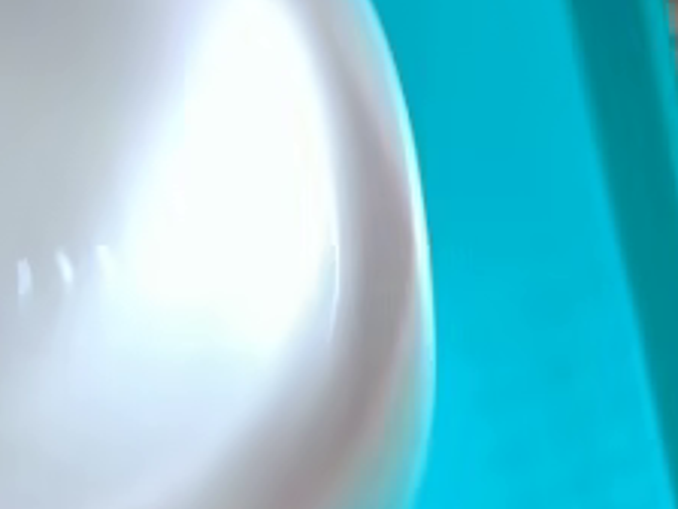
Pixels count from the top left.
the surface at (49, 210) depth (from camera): 19.1 centimeters
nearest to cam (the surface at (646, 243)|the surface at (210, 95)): the surface at (210, 95)
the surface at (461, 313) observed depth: 22.2 centimeters
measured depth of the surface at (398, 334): 21.9 centimeters
